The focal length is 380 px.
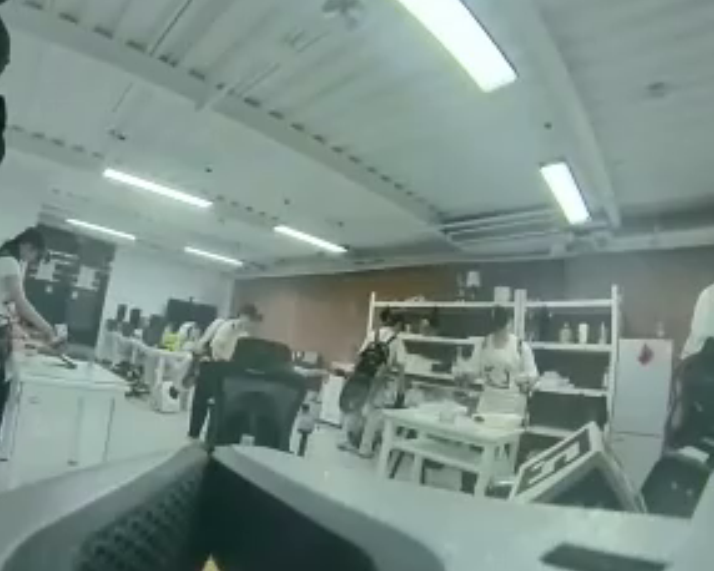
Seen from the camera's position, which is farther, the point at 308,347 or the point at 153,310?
the point at 308,347

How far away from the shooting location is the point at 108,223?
3.510m

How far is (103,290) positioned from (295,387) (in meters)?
3.101

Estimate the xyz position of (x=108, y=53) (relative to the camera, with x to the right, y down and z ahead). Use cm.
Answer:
(-141.5, -148.7, 172.8)

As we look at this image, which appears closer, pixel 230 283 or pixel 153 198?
pixel 153 198

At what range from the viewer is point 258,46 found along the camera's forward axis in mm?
2038

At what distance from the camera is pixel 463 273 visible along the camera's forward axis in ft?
16.094

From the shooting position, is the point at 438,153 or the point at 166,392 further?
the point at 166,392

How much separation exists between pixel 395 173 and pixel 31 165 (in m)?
3.891

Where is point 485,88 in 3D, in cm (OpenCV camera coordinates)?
(71.4, -97.9, 191.1)

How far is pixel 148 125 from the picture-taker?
2.760 m

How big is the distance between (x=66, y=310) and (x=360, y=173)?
3.540m

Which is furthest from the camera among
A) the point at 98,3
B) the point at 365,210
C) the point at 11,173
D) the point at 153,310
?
the point at 365,210

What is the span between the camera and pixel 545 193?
12.899ft

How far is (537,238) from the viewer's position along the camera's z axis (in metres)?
4.438

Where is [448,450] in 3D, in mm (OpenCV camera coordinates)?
(648, 1078, 2569)

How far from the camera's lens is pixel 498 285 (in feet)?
15.263

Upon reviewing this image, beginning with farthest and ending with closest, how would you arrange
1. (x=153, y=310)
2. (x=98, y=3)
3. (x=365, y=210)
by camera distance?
1. (x=365, y=210)
2. (x=153, y=310)
3. (x=98, y=3)

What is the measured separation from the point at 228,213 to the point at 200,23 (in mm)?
2633

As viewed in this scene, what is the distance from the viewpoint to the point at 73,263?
3.350 m

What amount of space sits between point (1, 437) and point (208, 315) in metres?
2.816

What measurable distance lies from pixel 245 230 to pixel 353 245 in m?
1.400

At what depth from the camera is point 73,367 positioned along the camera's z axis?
1.735m
